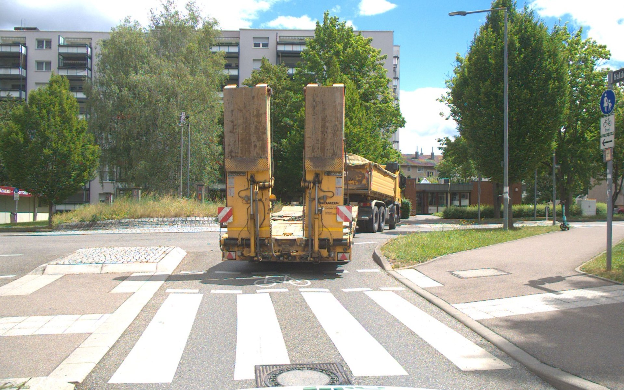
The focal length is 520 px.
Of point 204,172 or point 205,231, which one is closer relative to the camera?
point 205,231

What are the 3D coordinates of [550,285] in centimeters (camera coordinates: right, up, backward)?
(355, -136, -800)

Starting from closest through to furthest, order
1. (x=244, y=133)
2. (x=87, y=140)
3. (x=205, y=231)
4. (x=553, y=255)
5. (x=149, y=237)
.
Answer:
(x=244, y=133) < (x=553, y=255) < (x=149, y=237) < (x=205, y=231) < (x=87, y=140)

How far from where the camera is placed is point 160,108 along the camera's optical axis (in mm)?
45197

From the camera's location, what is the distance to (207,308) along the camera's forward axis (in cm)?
709

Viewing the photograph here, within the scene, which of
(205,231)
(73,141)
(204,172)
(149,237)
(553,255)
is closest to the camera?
(553,255)

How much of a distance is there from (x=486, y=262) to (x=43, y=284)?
27.1 ft

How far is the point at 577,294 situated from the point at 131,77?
44061 millimetres

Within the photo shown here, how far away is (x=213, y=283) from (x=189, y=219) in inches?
531

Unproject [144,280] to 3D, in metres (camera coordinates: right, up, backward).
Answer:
(-2.98, -1.47, -9.07)

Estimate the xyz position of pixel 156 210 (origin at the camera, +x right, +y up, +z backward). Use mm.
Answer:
(-6882, -750, -22451)

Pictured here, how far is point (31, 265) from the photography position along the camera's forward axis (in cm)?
1141

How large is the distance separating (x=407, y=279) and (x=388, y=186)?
1425cm

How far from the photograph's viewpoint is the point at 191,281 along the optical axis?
921 cm

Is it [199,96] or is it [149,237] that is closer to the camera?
[149,237]

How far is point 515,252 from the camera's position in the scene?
12282 millimetres

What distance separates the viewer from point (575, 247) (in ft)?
43.9

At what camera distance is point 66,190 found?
126 ft

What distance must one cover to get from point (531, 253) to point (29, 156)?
116 feet

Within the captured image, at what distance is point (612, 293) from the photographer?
725cm

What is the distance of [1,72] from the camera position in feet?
221

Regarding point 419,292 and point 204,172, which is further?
point 204,172

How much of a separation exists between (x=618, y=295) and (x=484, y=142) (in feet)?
53.4
